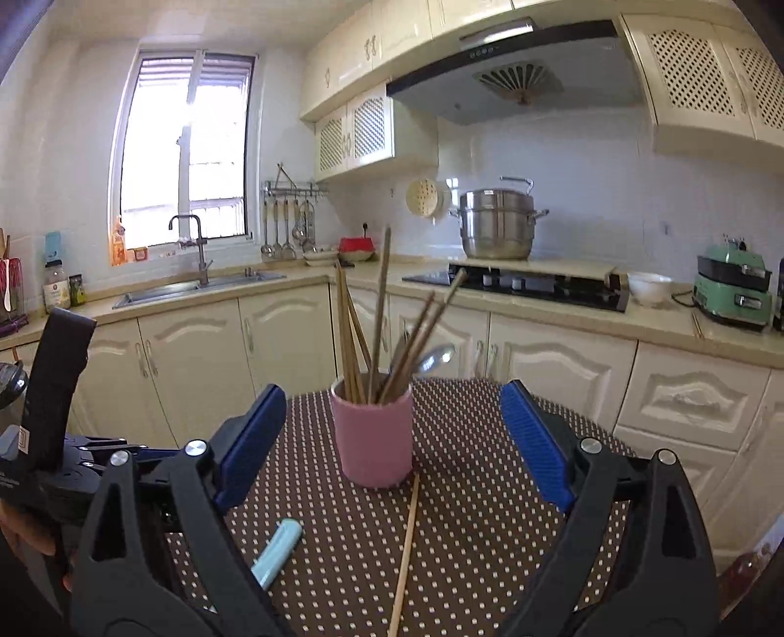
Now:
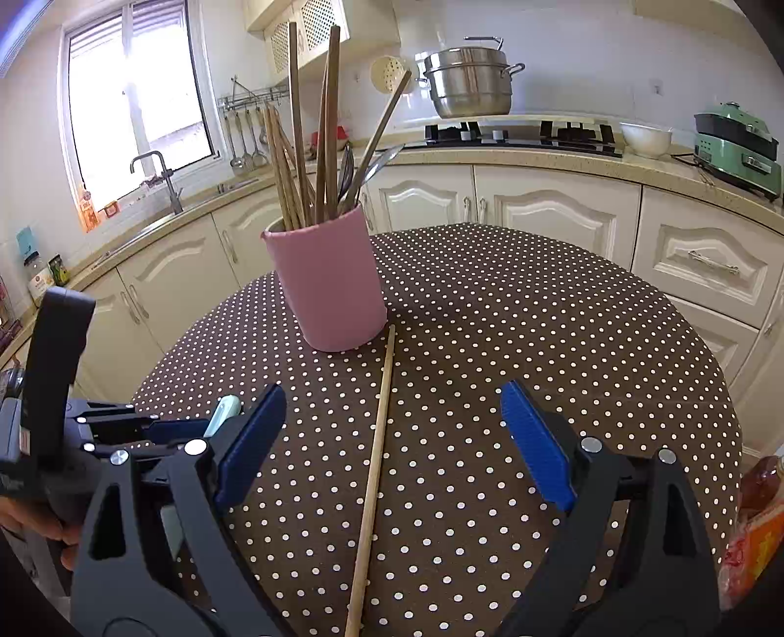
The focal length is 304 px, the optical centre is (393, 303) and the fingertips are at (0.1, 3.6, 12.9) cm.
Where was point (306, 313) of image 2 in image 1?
[353, 458]
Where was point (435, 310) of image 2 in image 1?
[450, 464]
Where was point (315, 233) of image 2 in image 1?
[376, 411]
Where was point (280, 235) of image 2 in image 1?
[346, 405]
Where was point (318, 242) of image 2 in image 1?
[376, 417]
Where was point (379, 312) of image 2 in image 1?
[409, 464]
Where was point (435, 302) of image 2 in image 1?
[451, 456]
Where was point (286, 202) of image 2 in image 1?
[348, 370]
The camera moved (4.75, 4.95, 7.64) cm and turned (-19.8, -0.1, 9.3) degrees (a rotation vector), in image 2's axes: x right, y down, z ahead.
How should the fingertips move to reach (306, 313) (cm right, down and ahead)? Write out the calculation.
Same point in image 1: (353, 458)
Lens distortion: significant, but it mostly cancels in the depth
With the camera's turn undone = (353, 458) rotated by (19.8, 0.1, -9.3) degrees = (373, 346)
Disparity in x = 373 - 306 = 67 px
Pixels from centre = 373 - 393 = -20 px
Depth = (focal length * move right - pixels from centre * move ahead) / disparity = (304 * 4.75 - (-20) * 7.64) / 67 = (1444 - (-152.8)) / 67 = 1596.8 / 67 = 23.8 cm
Right of the camera = (x - centre x) * depth / focal length = (306 - 393) * 23.8 / 304 = -6.8 cm
Down from the camera = (y - centre y) * depth / focal length = (313 - 303) * 23.8 / 304 = 0.8 cm
Offset = (right, down, depth) - fingertips = (-6.8, 0.8, 23.8) - (0.1, 3.6, 12.9) = (-6.9, -2.8, 10.9) cm
Between the fingers? no
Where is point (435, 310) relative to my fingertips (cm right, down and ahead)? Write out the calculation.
Same point in image 1: (450, 464)
Lens distortion: too large to triangulate
Depth ≈ 27.0 cm
Right of the camera = (x - centre x) * depth / focal length = (435 - 393) * 27.0 / 304 = 3.7 cm
Down from the camera = (y - centre y) * depth / focal length = (310 - 303) * 27.0 / 304 = 0.6 cm
Offset = (right, down, depth) - fingertips = (3.7, 0.6, 27.0) - (0.1, 3.6, 12.9) = (3.6, -3.0, 14.1) cm
Between the fingers? no
